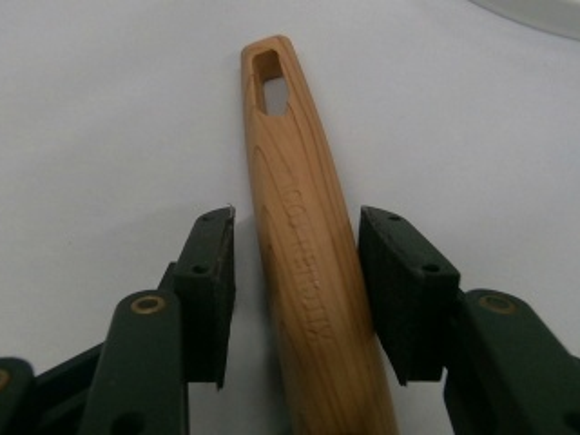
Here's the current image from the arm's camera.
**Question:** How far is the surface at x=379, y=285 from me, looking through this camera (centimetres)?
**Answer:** 8.4

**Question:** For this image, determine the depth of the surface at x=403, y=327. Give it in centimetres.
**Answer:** 7.5

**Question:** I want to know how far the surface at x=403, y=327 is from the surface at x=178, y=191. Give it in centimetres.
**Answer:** 6.9

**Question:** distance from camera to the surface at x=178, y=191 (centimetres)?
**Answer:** 11.0

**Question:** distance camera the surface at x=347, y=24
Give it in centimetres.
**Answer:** 12.5

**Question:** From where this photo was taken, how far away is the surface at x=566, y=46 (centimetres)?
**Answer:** 12.7

